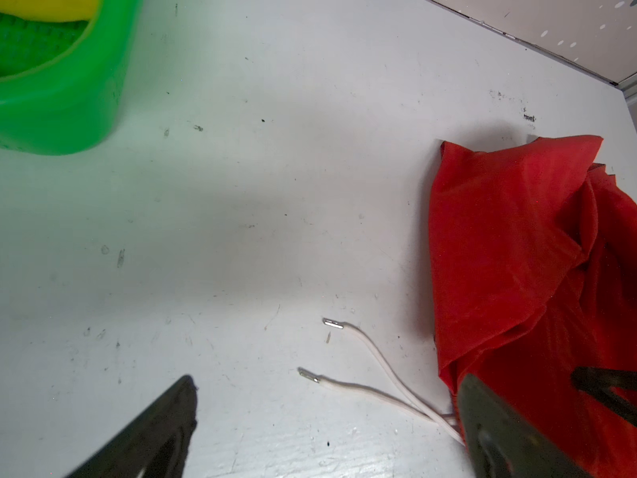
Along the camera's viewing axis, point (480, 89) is 36.9cm out.
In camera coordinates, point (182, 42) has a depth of 23.5cm.
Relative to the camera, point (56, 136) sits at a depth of 15.7cm.
